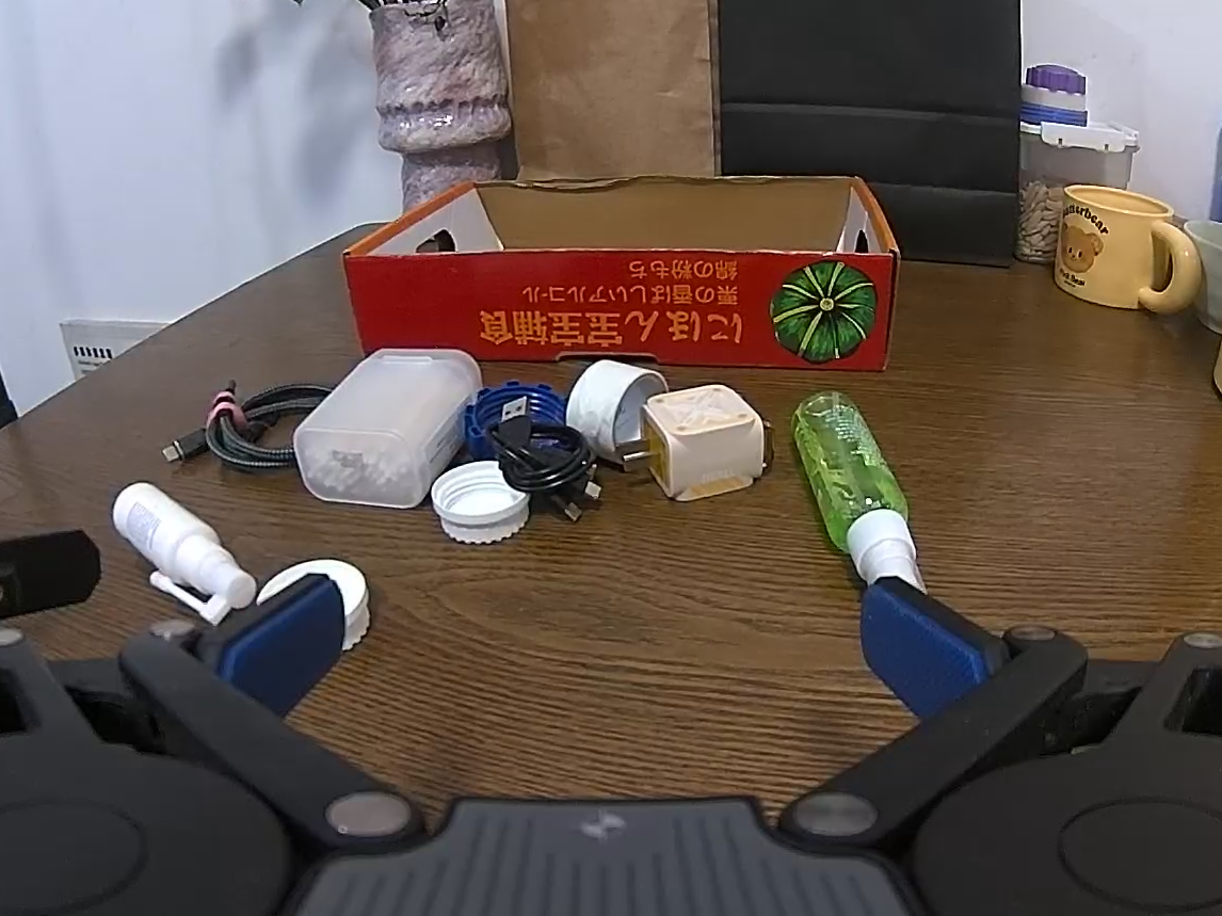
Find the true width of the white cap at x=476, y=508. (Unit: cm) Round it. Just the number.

3

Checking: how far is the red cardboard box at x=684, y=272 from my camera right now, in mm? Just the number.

423

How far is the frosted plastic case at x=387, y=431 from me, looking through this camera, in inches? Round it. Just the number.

13

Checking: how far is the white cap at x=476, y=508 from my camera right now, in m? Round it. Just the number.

0.31

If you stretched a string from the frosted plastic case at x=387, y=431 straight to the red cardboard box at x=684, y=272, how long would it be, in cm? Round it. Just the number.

18

